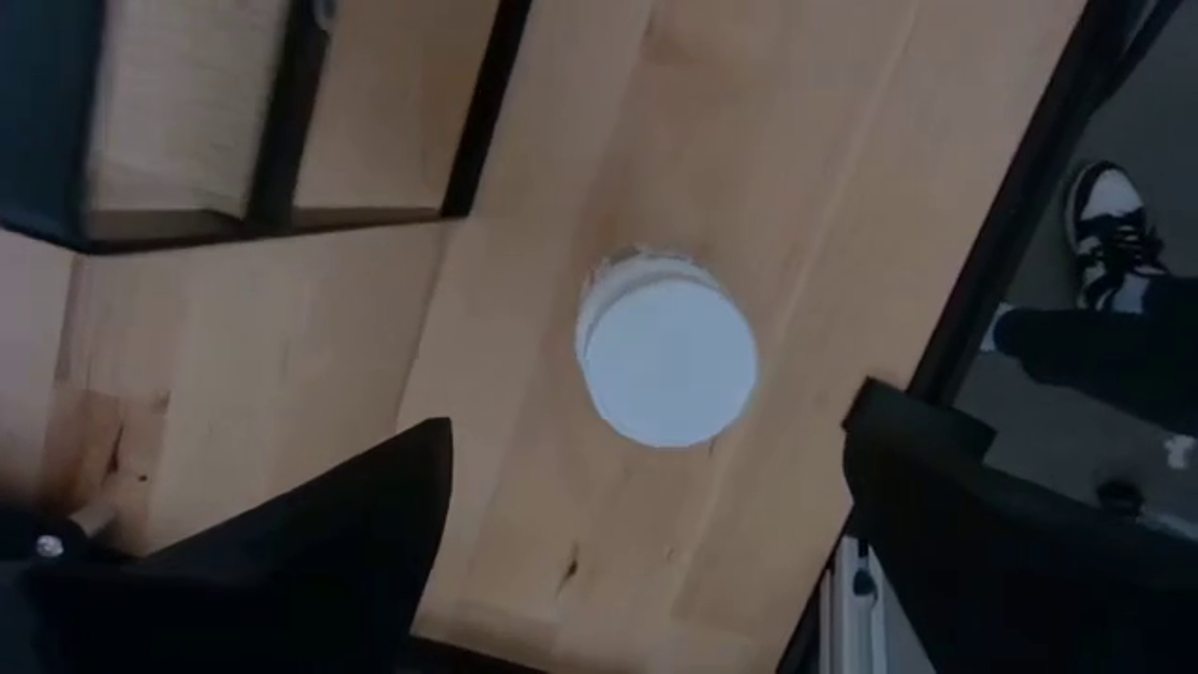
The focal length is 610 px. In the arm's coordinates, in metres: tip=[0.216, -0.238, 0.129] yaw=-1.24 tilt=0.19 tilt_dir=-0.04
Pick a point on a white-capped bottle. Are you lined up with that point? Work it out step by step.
White-capped bottle: pixel (669, 352)
Spot straight below the gripper: (631, 388)
Error right in the image ~ 0.010 m
Error up in the image ~ 0.009 m
Image right, in the arm's axes = (cos(yaw), sin(yaw)) = (cos(-1.24), sin(-1.24)) = (0.325, -0.946)
Image up, in the arm's axes = (-sin(yaw), cos(yaw)) = (0.946, 0.325)
Move = error right * image right + error up * image up = 0.010 * (0.325, -0.946) + 0.009 * (0.946, 0.325) = (0.012, -0.007) m
Goal = tip + move = (0.216, -0.238) + (0.012, -0.007) = (0.228, -0.245) m
Distance to move = sqrt(0.012**2 + (-0.007)**2) = 0.014 m
Lined up (within 0.02 m)? 0.014 < 0.02, so yes
